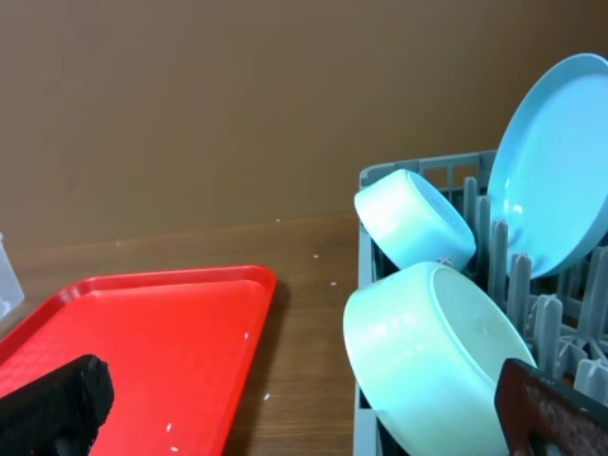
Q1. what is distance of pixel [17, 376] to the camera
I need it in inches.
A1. Somewhere near 16.0 inches.

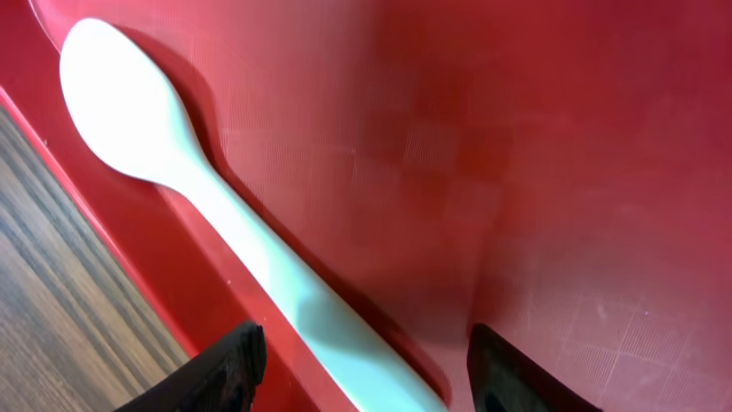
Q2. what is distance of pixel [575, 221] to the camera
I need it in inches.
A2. Somewhere near 3.6 inches.

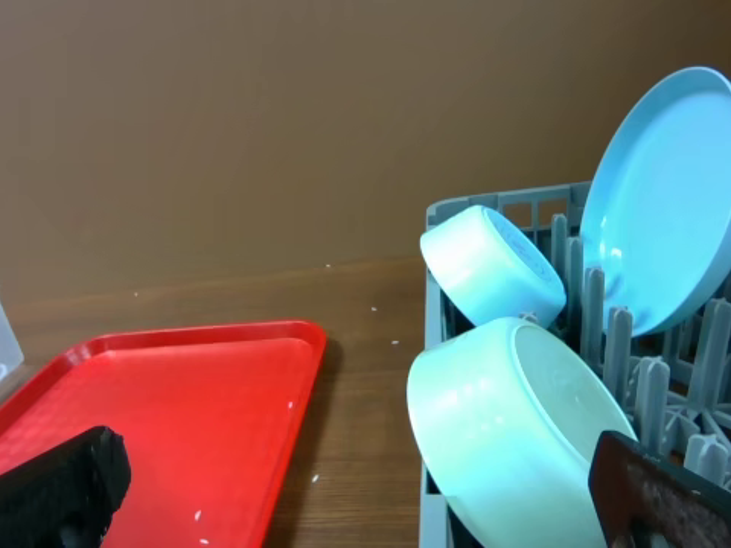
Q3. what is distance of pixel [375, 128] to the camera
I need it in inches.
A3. Somewhere near 22.6 inches.

